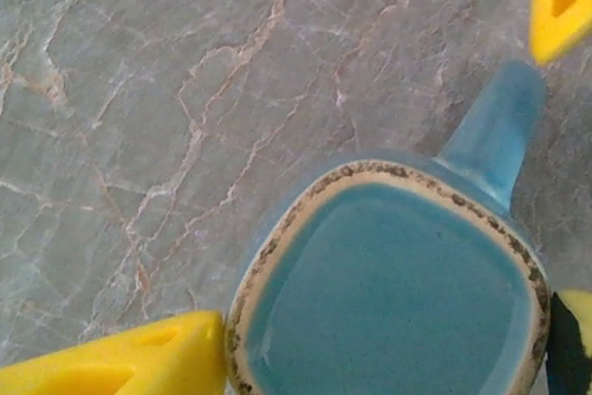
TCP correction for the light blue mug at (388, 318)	0.1 cm right; 0.3 cm up
